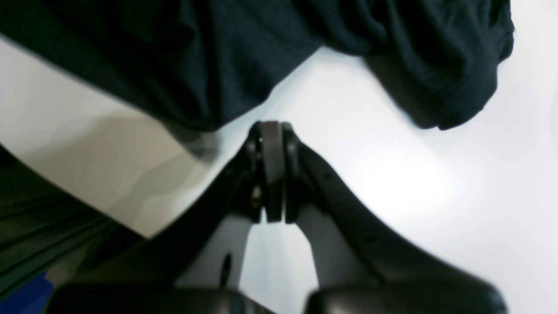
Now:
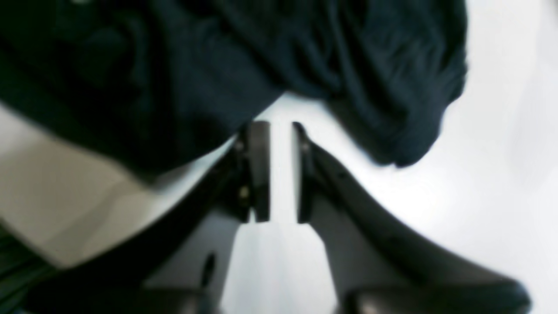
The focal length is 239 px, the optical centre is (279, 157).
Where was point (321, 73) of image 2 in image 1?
[365, 19]
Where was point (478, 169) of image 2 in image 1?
[528, 135]
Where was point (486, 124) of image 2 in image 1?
[539, 87]
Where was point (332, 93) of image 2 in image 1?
[375, 44]
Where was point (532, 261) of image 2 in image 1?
out of view
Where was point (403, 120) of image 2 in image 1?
[455, 73]
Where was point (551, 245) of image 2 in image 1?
out of view
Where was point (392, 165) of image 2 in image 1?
[435, 128]
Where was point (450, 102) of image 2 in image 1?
[502, 60]
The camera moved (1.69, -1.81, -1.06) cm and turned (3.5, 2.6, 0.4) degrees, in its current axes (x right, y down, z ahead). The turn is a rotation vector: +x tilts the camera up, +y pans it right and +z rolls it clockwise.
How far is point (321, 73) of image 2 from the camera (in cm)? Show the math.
In image 1: (365, 19)
Lens distortion: small
With the camera's turn undone = (365, 19) rotated by (-3.5, -2.6, -0.4) degrees = (350, 39)
Shift in y = 39 - 73 = -34 px
Pixels from centre = 39 - 157 = -118 px
Depth = (focal length * move down - pixels from centre * move ahead) / shift = (239 * (-1.81) - (-118) * (-1.06)) / (-34) = (-432.59 - 125.08) / (-34) = -557.67 / (-34) = 16.4 cm
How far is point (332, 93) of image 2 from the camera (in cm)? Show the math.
In image 1: (375, 44)
Lens distortion: small
With the camera's turn undone = (375, 44) rotated by (-3.5, -2.6, -0.4) degrees = (360, 62)
Shift in y = 62 - 93 = -31 px
Pixels from centre = 62 - 157 = -95 px
Depth = (focal length * move down - pixels from centre * move ahead) / shift = (239 * (-1.81) - (-95) * (-1.06)) / (-31) = (-432.59 - 100.7) / (-31) = -533.29 / (-31) = 17.2 cm
